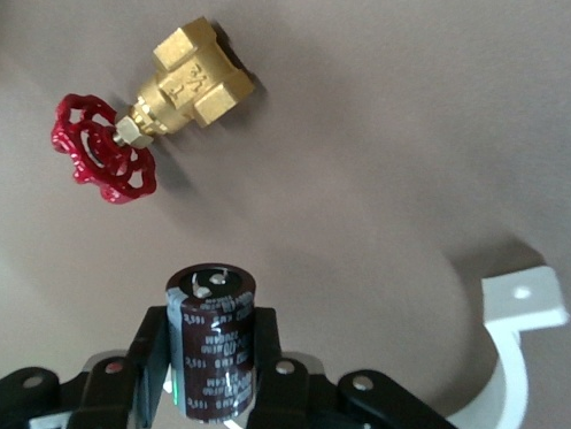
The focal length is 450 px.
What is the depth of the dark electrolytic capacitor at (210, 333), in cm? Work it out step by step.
True size ≈ 5.3 cm
Edges: (210, 263), (210, 422)
Apparent size = 422 - 263 = 159 px
Distance from the camera = focal length · true size / apparent size = 450 · 5.3 / 159 = 15.0 cm
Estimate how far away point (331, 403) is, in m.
0.110
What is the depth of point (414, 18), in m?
0.148
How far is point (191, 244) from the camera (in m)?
0.228
